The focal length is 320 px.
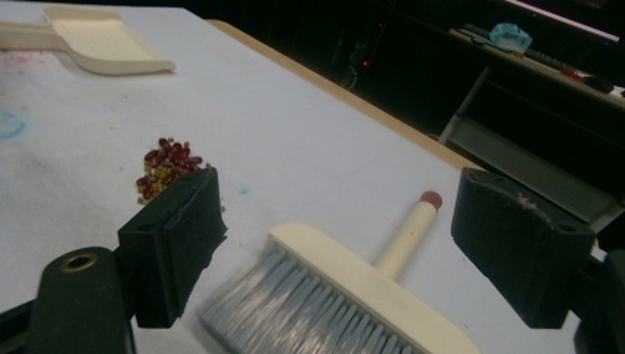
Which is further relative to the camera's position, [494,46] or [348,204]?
[494,46]

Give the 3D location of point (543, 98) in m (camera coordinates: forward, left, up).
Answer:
(1.383, -1.006, 0.342)

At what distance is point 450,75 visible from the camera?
159.4cm

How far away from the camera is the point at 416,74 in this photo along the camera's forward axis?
5.610 ft

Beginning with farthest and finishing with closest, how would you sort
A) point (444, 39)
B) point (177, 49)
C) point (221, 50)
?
point (444, 39), point (221, 50), point (177, 49)

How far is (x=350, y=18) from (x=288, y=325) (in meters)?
1.751

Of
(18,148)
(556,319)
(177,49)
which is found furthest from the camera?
(177,49)

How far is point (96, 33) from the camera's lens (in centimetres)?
43.6

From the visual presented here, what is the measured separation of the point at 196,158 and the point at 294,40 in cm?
141.4

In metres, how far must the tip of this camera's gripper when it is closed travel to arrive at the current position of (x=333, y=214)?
0.182

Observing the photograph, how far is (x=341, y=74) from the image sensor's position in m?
1.919

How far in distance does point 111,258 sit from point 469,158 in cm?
181.3

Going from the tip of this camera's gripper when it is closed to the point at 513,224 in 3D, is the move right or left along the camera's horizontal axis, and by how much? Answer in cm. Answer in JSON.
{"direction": "right", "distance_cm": 3.9}

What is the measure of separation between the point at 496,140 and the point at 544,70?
1.927 feet

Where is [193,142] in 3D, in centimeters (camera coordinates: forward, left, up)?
(31.3, 11.6, 3.4)

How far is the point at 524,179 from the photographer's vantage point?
5.067ft

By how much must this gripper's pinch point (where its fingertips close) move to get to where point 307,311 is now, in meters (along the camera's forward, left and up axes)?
(0.081, 0.012, -0.075)

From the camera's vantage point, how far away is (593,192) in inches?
55.12

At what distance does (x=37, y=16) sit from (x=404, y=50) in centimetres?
162.6

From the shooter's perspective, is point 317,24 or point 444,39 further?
point 317,24

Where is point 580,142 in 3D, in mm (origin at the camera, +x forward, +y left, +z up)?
(1364, -1151, 148)

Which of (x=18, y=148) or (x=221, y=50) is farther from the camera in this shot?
(x=221, y=50)

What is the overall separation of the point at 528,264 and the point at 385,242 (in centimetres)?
21.6

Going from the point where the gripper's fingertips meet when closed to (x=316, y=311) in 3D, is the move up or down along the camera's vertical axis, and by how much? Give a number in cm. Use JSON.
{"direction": "down", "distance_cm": 7.6}

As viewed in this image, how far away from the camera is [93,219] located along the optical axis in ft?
0.710

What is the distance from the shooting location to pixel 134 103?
1.104ft

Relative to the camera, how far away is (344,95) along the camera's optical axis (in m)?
0.574
